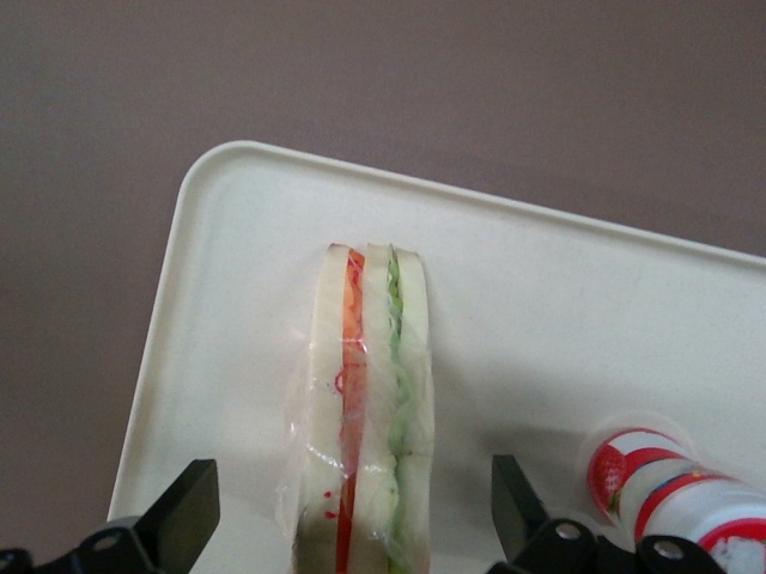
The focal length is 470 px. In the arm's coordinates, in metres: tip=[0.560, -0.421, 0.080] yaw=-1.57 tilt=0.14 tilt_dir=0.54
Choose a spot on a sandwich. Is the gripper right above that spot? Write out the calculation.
Sandwich: pixel (365, 408)
Where the gripper would land: (352, 442)
Offset right in the picture ≈ 0.004 m
Offset up in the picture ≈ 0.012 m
Picture right, in the arm's axes = (cos(yaw), sin(yaw)) = (cos(-1.57), sin(-1.57)) = (0.001, -1.000)
Picture up, in the arm's axes = (-sin(yaw), cos(yaw)) = (1.000, 0.001)
Move = offset right × picture right + offset up × picture up = 0.004 × (0.001, -1.000) + 0.012 × (1.000, 0.001) = (0.012, -0.004) m
Target = tip + move = (0.560, -0.421) + (0.012, -0.004) = (0.572, -0.425) m
Length of the move = √(0.012² + (-0.004)²) = 0.013 m
Lined up (within 0.02 m)? 0.013 < 0.02, so yes
